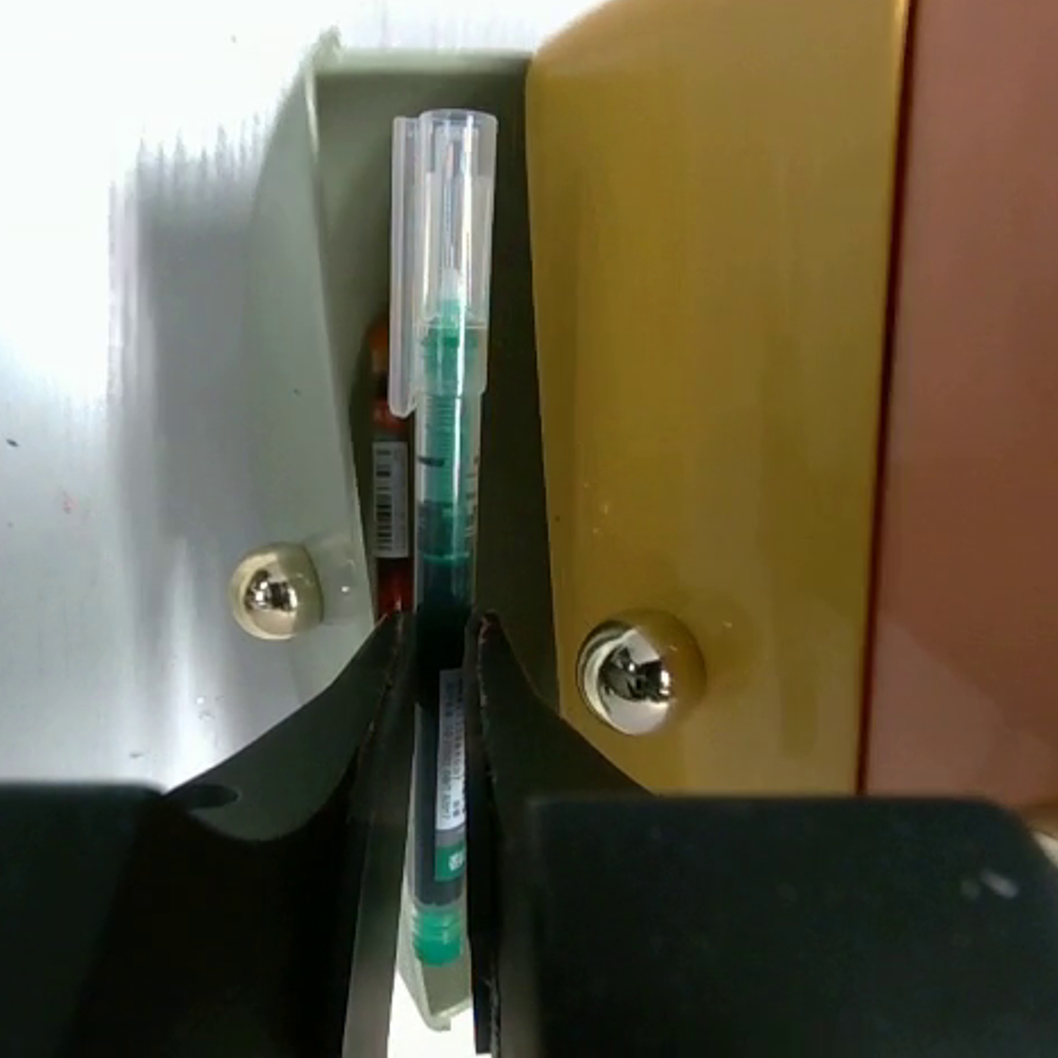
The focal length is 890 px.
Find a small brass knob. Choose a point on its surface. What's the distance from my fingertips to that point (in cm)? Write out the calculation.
Where the fingertips would meet: pixel (441, 626), depth ≈ 14.9 cm
Small brass knob: pixel (275, 592), depth ≈ 20.2 cm
Ahead = object depth - fingertip depth = 20.2 - 14.9 = 5.3 cm
Right of the fingertips ≈ -4.0 cm
Down from the fingertips ≈ -0.2 cm
Straight-line distance = √(ahead² + right² + down²) = √(5.3² + (-4.0)² + (-0.2)²) = 6.6 cm
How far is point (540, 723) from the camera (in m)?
0.095
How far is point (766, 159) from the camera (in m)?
0.122
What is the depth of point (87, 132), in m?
0.216
